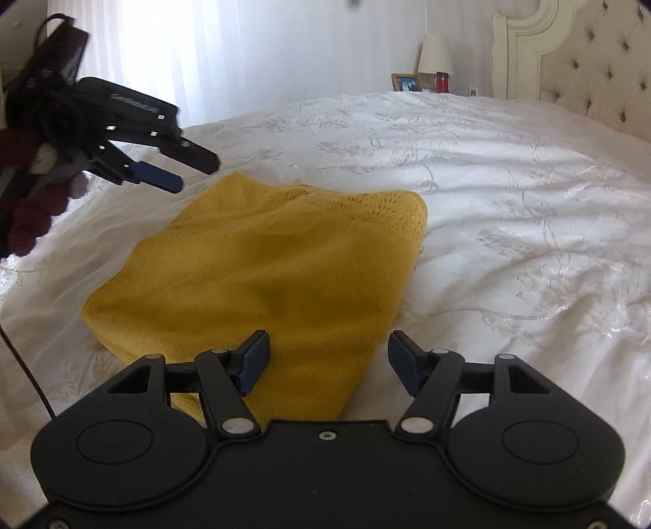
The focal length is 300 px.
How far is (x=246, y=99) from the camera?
128.0cm

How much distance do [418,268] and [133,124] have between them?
232 millimetres

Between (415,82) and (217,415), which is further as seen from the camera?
(415,82)

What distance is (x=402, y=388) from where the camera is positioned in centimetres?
14.7

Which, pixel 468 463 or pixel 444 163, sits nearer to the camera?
pixel 468 463

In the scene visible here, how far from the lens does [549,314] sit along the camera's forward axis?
179mm

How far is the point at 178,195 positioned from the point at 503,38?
5.033ft

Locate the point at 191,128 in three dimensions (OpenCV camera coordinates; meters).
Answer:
(-0.343, -0.347, 0.643)

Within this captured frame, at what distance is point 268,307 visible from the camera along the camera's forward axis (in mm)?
185

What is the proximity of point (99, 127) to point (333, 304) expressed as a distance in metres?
0.191

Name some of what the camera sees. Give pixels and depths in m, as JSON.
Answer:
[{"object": "cream-shaded lamp", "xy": [435, 53], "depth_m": 1.271}, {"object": "white embroidered satin bedspread", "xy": [509, 195], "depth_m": 0.316}]

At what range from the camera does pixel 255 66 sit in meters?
1.206

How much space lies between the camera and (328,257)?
206 mm

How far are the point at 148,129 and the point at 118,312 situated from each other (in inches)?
4.86

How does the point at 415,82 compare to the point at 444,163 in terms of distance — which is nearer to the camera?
the point at 444,163

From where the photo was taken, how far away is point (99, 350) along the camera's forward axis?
17.5 centimetres

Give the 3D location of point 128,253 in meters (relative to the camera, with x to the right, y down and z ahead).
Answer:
(-0.215, -0.016, 0.276)

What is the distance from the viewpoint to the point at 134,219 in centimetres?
33.5
